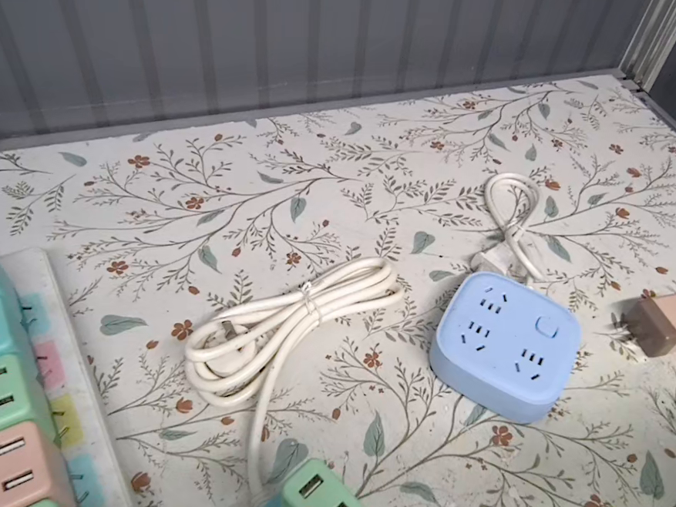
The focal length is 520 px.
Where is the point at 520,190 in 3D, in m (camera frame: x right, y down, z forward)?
(0.189, -0.057, 0.534)

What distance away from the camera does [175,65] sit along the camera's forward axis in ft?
1.864

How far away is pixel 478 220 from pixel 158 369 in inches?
12.21

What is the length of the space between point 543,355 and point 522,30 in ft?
1.520

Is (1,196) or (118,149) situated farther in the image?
(118,149)

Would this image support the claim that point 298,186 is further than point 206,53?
No

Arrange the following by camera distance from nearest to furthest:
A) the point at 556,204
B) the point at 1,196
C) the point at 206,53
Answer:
the point at 1,196, the point at 556,204, the point at 206,53

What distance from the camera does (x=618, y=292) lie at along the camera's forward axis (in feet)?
1.471

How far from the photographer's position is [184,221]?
1.541 feet

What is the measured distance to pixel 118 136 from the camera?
21.35 inches

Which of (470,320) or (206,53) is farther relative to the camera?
(206,53)

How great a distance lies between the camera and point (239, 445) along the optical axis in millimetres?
334

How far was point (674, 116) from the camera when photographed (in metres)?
0.730

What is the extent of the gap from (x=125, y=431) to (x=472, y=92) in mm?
544

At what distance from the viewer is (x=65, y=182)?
1.609 ft

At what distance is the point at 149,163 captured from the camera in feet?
1.701

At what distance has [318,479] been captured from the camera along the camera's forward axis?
0.247 m

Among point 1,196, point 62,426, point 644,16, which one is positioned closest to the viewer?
point 62,426

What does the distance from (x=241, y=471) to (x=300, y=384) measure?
0.071 m

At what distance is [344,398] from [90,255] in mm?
236

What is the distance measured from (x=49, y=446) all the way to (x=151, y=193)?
0.870ft

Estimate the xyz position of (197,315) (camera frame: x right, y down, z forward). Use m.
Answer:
(-0.106, 0.047, 0.403)

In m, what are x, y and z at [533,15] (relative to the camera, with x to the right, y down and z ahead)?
(0.243, -0.269, 0.667)
